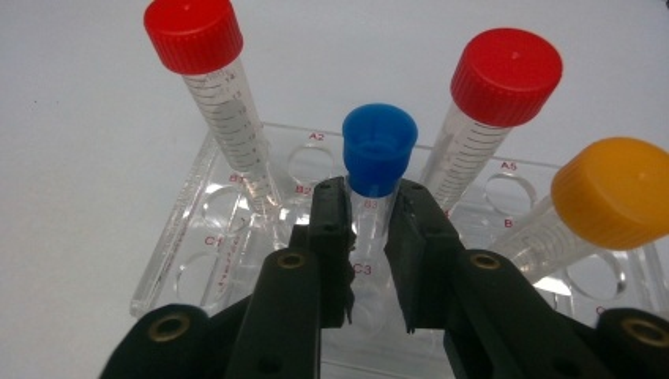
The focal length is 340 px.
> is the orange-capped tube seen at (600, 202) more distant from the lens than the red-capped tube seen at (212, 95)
No
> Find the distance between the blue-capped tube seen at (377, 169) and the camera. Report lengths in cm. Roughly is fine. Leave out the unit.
6
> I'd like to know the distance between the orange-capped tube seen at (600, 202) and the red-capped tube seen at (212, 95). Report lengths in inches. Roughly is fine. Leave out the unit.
4
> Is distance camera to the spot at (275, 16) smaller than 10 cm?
No
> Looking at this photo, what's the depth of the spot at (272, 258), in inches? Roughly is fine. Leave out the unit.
3
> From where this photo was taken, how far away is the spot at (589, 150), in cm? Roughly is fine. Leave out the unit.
7
